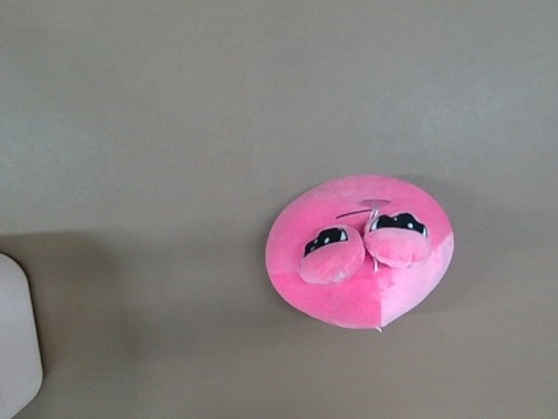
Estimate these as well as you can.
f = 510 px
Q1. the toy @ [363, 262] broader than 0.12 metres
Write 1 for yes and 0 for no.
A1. 1

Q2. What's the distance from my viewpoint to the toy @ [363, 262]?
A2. 441 millimetres

